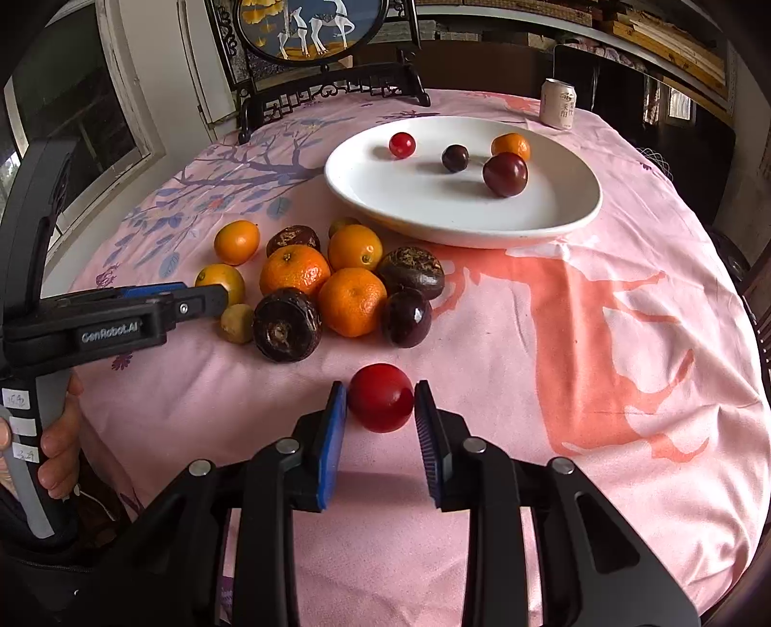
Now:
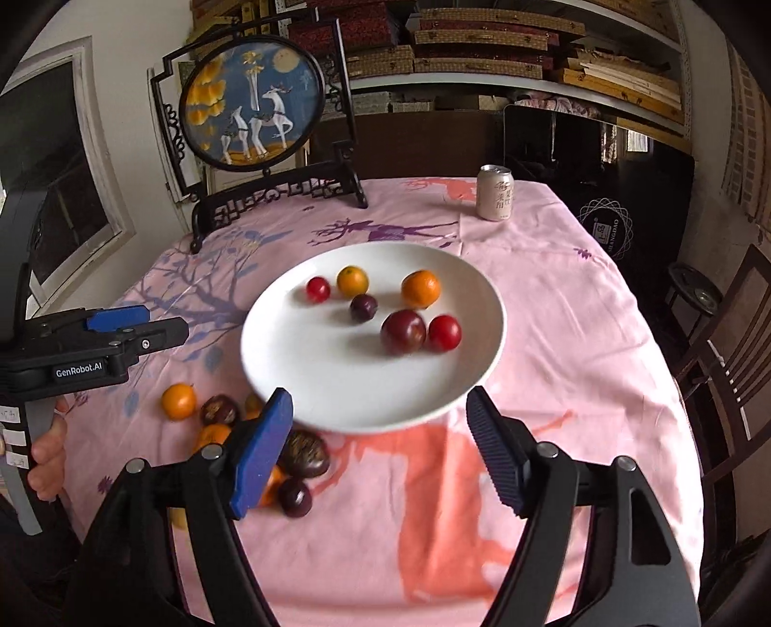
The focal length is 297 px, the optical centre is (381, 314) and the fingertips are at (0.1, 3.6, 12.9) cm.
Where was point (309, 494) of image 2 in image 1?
[428, 313]
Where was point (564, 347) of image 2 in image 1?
[645, 223]
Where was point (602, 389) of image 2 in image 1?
[683, 263]
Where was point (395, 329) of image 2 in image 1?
[499, 165]
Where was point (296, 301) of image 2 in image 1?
[376, 155]
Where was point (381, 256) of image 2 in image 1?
[462, 127]
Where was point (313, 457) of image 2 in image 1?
[430, 269]
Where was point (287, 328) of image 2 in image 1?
[373, 173]
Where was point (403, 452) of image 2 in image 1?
[522, 280]
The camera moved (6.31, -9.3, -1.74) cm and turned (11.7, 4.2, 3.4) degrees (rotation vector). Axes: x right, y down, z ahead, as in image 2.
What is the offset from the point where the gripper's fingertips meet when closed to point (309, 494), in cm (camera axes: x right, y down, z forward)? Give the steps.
Same point in image 1: (428, 313)
Lens distortion: too large to triangulate
Depth ≈ 16.7 cm
Right of the camera ≈ -4.8 cm
Down from the camera ≈ 11.9 cm
From the fingertips = (right, down, depth) − fingertips = (-4.8, 11.9, 16.7) − (0.1, 3.6, 12.9) = (-4.9, 8.3, 3.8) cm
Would the fingertips close on that exact spot? no
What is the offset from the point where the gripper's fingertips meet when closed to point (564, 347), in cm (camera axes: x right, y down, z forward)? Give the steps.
Same point in image 1: (645, 223)
Lens distortion: too large to triangulate
Depth ≈ 24.7 cm
Right of the camera ≈ 17.7 cm
Down from the camera ≈ 3.2 cm
From the fingertips = (right, down, depth) − fingertips = (17.7, 3.2, 24.7) − (0.1, 3.6, 12.9) = (17.6, -0.4, 11.8) cm
Would the fingertips close on that exact spot? no
